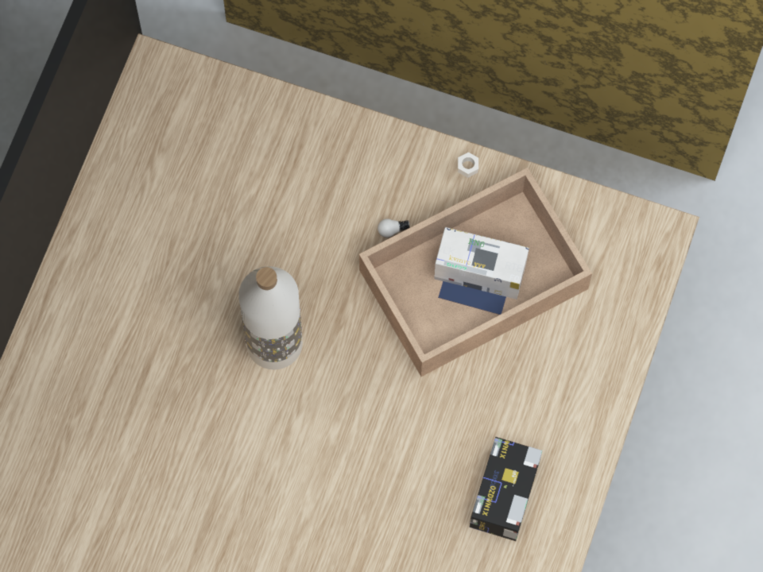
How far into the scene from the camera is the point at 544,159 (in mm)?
4735

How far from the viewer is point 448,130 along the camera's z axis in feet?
15.595

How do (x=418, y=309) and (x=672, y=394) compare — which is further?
(x=672, y=394)

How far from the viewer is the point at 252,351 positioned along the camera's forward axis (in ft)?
12.608

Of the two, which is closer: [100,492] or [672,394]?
[100,492]

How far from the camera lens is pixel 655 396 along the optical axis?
458.3 centimetres

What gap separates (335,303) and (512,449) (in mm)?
376

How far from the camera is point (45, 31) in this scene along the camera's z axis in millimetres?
4818

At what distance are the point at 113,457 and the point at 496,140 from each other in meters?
1.228

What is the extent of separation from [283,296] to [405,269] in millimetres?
346

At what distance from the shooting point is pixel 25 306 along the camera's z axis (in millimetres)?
3920

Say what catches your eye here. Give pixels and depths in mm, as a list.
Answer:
- bottle (271,317): 3660 mm
- box (481,263): 3863 mm

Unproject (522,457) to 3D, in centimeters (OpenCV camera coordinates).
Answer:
(21.2, 25.8, 377.5)

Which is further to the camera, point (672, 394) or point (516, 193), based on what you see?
point (672, 394)

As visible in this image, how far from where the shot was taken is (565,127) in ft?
15.525

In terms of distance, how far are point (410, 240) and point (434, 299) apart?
0.101 m

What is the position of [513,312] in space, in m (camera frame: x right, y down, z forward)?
(0.203, 0.041, 3.840)

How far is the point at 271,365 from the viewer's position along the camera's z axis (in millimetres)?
3869
